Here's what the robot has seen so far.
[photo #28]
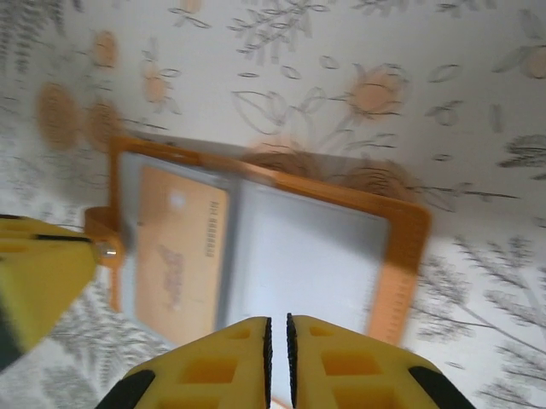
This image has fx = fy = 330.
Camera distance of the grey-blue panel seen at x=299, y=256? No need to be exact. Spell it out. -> One hundred thirty-five millimetres
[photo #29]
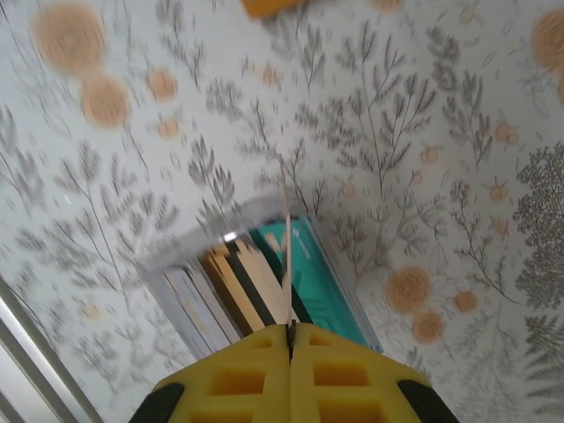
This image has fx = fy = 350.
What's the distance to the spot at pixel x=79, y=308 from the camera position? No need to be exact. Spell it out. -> Two hundred thirty-eight millimetres
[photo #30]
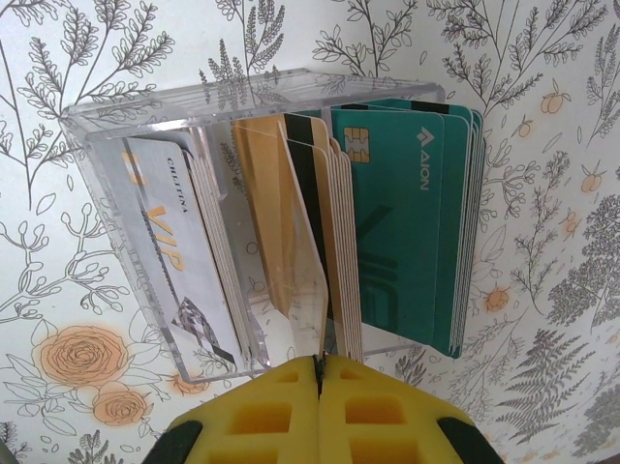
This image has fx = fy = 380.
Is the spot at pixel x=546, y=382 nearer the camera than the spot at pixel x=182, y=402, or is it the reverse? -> The spot at pixel x=182, y=402
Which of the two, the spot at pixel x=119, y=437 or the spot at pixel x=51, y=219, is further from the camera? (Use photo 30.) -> The spot at pixel x=119, y=437
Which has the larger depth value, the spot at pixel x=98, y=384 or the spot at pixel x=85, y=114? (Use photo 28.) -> The spot at pixel x=98, y=384
